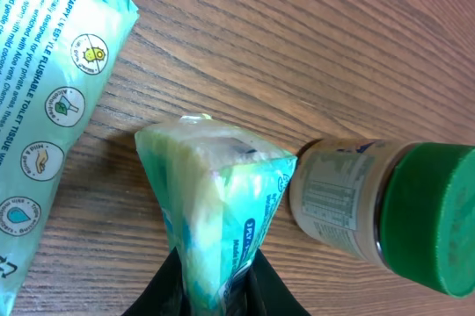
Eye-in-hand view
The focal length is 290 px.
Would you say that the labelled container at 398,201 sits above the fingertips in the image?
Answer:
Yes.
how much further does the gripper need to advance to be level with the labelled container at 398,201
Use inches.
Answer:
Close to 1 in.
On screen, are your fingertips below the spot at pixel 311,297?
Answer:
No.
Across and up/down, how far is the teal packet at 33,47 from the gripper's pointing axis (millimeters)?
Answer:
Move 58 mm left and 66 mm up.
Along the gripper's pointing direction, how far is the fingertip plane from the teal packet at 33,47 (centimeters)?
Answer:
About 2 cm, forward only.
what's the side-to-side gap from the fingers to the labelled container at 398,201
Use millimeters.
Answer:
Estimate: 72 mm right.
